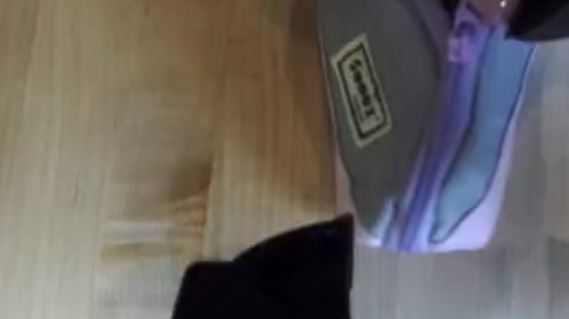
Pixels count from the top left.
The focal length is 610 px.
I want to know how far the spot at pixel (x=135, y=251) is from the camera. Give it in mm. Number only.
Answer: 287
Is the spot at pixel (x=24, y=63) nearer than 700 mm to the camera or not?
Answer: yes
Say how far the spot at pixel (x=37, y=261) is from the spot at pixel (x=222, y=85). Give it in mm. Number only.
Answer: 117
